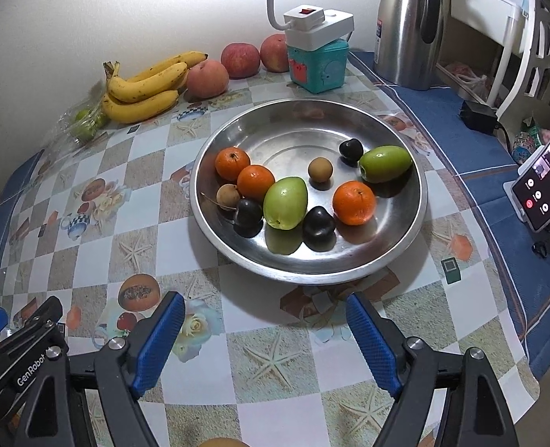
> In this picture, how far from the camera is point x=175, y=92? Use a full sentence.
From the lens, point x=175, y=92 is about 13.3 inches away.
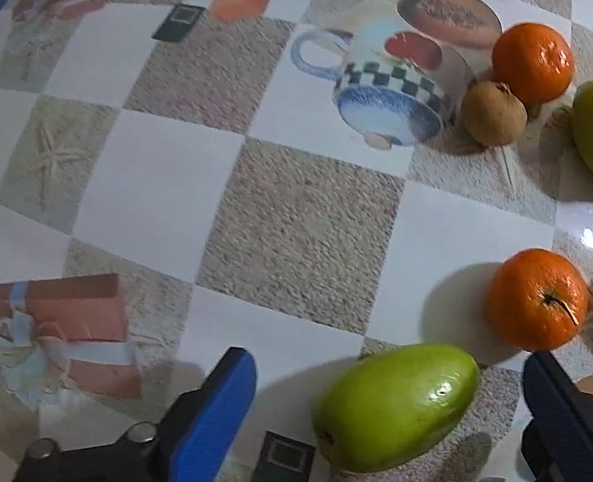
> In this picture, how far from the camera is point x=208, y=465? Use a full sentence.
From the lens, point x=208, y=465 is about 3.1 inches away.
